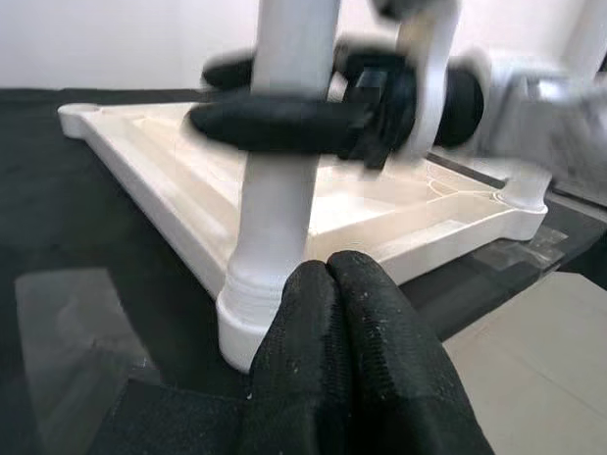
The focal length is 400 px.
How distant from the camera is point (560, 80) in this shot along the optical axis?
7.29 inches

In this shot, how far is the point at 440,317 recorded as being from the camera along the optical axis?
28.7 cm

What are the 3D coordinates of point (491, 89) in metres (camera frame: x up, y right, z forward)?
(0.064, 0.087, 0.183)

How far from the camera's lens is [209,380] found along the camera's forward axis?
20.5cm

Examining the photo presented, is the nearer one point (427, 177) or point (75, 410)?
point (75, 410)

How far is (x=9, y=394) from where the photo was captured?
0.184 metres

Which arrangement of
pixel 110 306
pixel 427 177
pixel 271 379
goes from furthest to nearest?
pixel 427 177
pixel 110 306
pixel 271 379

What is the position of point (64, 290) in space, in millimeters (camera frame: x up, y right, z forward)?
(-40, -151, 250)

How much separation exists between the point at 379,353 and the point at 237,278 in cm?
15.2

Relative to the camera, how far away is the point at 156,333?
0.230 m

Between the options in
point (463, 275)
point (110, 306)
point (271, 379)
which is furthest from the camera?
point (463, 275)

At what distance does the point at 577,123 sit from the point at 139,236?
0.293 metres

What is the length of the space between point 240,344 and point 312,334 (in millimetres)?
154

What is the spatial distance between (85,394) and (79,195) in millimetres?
226

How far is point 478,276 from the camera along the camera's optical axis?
0.346 m

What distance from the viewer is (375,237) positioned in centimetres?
32.9

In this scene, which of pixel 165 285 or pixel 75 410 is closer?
pixel 75 410

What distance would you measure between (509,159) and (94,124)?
433mm

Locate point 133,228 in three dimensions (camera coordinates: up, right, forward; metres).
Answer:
(-0.001, -0.138, 0.323)

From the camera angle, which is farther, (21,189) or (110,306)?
(21,189)

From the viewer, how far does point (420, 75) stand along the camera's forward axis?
6.96 inches

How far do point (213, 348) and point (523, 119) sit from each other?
0.654ft

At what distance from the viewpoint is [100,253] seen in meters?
0.289
